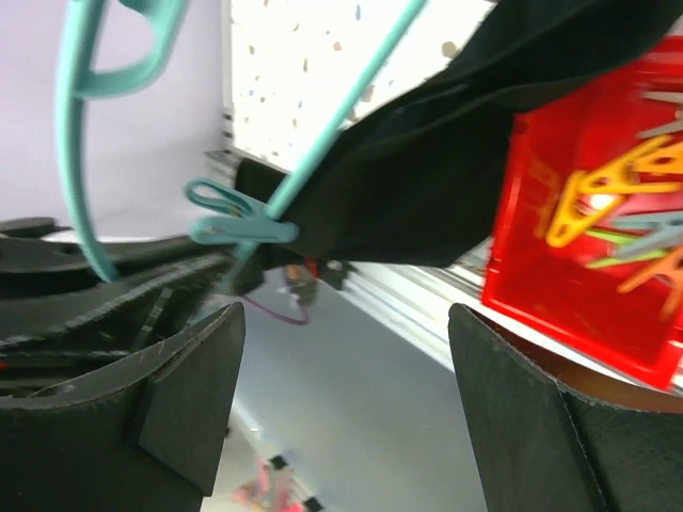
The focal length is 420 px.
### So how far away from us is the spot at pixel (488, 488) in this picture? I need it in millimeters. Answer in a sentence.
The distance from the camera to the spot at pixel (488, 488) is 108 mm.

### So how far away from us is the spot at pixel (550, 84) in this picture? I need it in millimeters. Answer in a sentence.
The distance from the camera to the spot at pixel (550, 84) is 210 mm.

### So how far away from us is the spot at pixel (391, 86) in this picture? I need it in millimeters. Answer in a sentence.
The distance from the camera to the spot at pixel (391, 86) is 413 mm.

